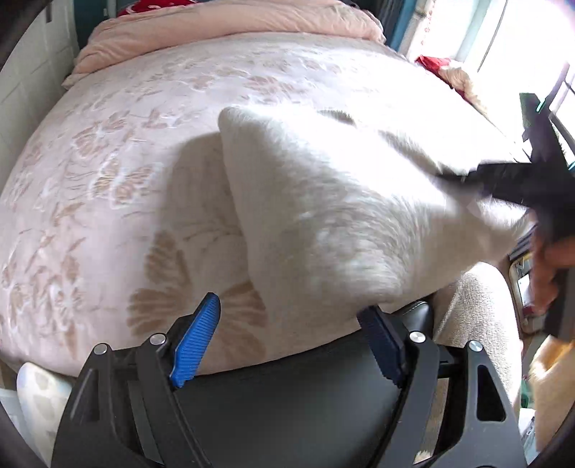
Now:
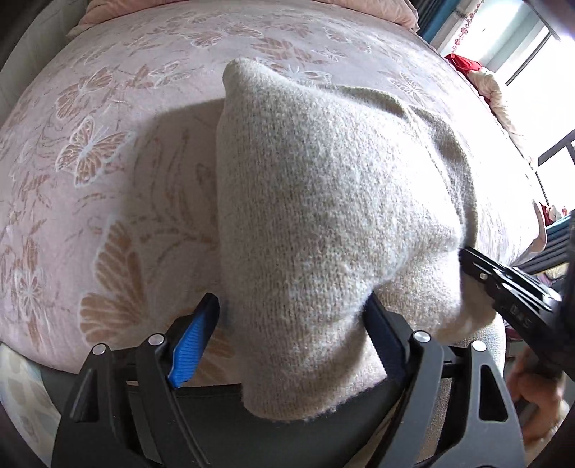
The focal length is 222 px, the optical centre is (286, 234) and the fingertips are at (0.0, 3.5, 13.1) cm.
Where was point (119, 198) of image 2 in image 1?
[159, 212]
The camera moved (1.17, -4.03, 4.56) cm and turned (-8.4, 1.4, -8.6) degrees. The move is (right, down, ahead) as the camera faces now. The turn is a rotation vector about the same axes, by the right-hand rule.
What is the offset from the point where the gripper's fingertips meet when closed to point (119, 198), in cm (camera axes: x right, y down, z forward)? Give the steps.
Match in image 1: (159, 212)
Lens distortion: noticeable, but triangulation still works here
Corrected for the turn = (159, 212) rotated by (8.4, -1.4, 8.6) degrees = (155, 158)
Parallax in y = 158 - 198 = -40 px
Pixels from centre = 158 - 234 = -76 px
Depth = (focal length · move down - pixels from centre · move ahead) / parallax = (222 · (-4.03) - (-76) · 4.56) / (-40) = (-894.66 - (-346.56)) / (-40) = -548.1 / (-40) = 13.7 cm
Right of the camera ≈ -13.3 cm
Down from the camera ≈ -2.8 cm
From the fingertips = (right, down, depth) - fingertips = (-13.3, -2.8, 13.7) - (0.0, 3.5, 13.1) = (-13.3, -6.3, 0.6) cm
Would closing now pinch that exact spot? no
